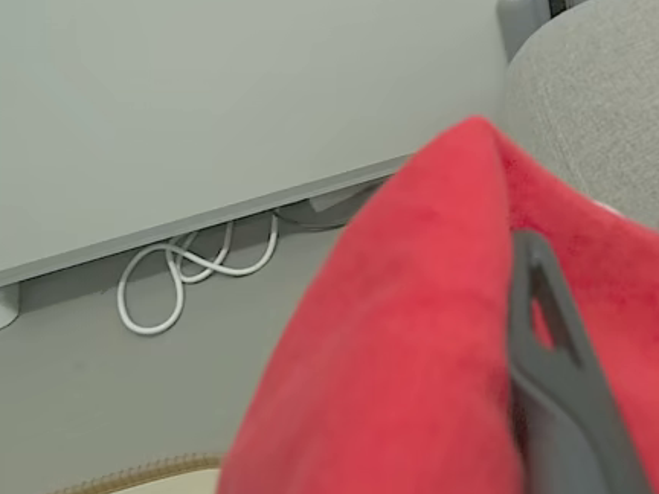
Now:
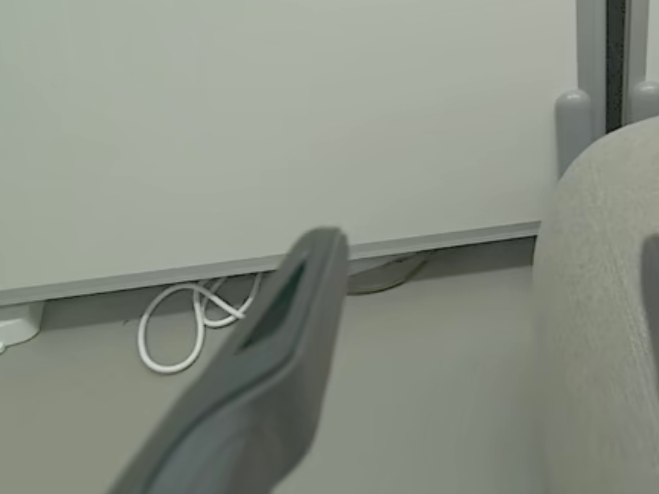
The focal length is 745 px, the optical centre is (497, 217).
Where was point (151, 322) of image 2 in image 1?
[129, 287]
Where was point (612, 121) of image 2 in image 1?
[555, 13]
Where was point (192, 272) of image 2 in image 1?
[162, 231]
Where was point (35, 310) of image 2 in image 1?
[11, 293]
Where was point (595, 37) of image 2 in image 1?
out of view
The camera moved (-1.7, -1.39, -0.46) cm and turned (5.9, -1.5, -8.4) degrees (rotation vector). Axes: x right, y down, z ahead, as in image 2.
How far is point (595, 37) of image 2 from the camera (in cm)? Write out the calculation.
In image 1: out of view, so can't triangulate
Depth by eye ≈ 75.7 cm
